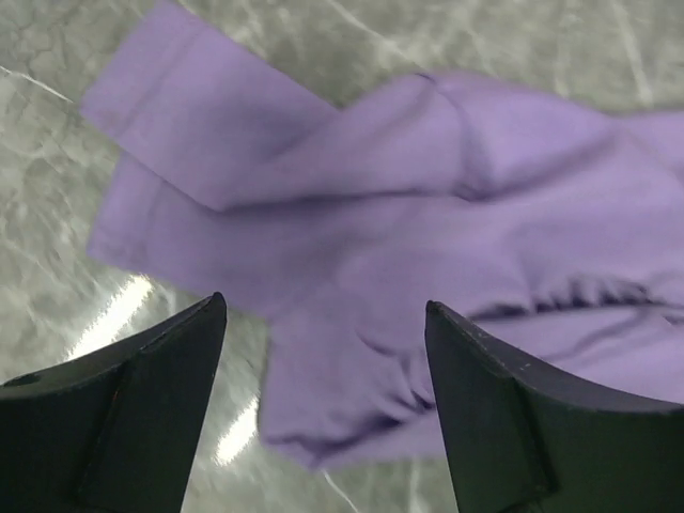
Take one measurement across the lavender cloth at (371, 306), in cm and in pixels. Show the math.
True size ≈ 21.7 cm
Edge pixels: (337, 464), (421, 75)
Size in the image = √((421 - 337)² + (464 - 75)²) = 398 px
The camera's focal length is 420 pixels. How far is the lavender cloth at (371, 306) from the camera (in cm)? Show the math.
Distance from the camera = focal length × true size / size in the image = 420 × 21.7 / 398 = 22.9 cm
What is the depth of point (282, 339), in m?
0.218
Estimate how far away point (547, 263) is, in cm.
23.5
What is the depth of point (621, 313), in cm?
25.6
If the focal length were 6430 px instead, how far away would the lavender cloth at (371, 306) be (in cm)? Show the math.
Distance from the camera = focal length × true size / size in the image = 6430 × 21.7 / 398 = 350.6 cm
